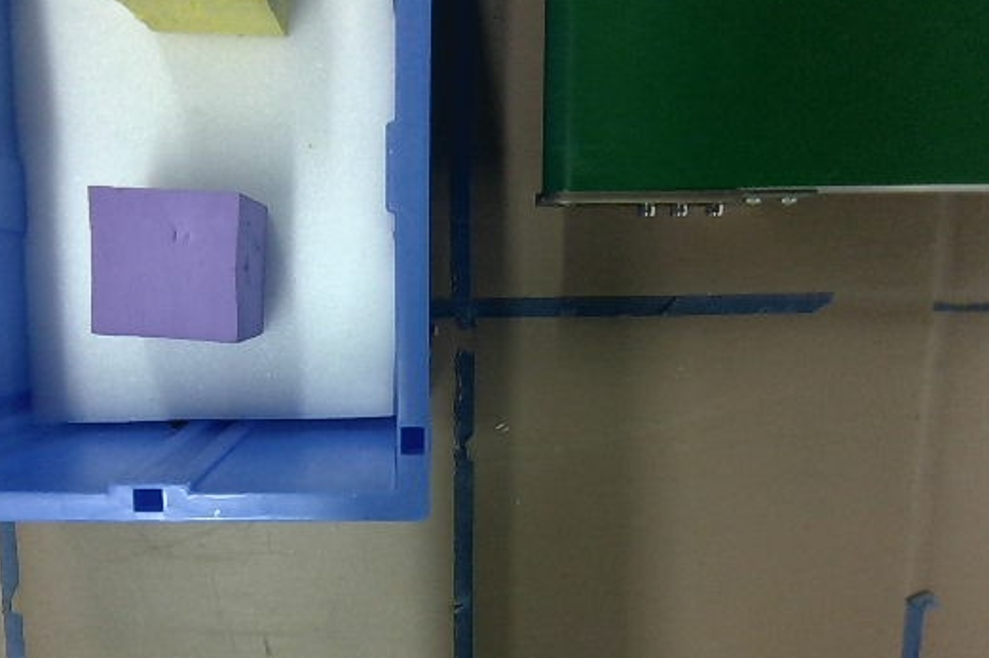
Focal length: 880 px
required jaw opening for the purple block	7.1 centimeters.
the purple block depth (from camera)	35.2 centimeters.
